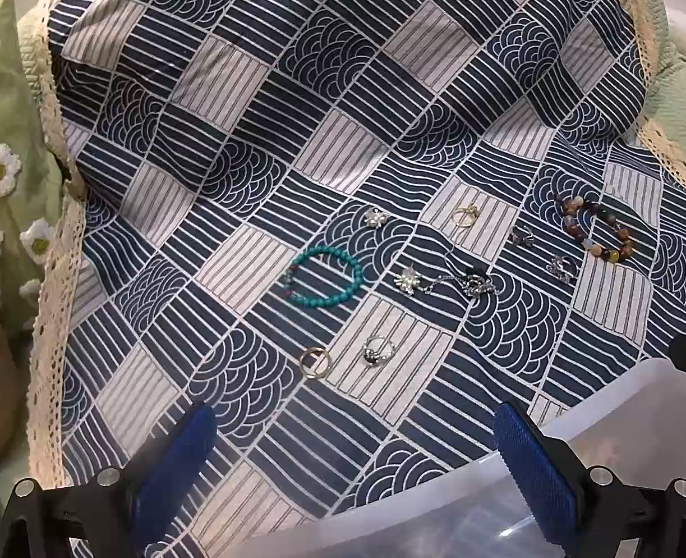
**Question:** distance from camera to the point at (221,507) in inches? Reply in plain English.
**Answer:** Around 7.2 inches.

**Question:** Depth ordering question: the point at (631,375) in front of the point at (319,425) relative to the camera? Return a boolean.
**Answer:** True

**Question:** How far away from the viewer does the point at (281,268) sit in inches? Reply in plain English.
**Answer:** Somewhere near 11.3 inches.

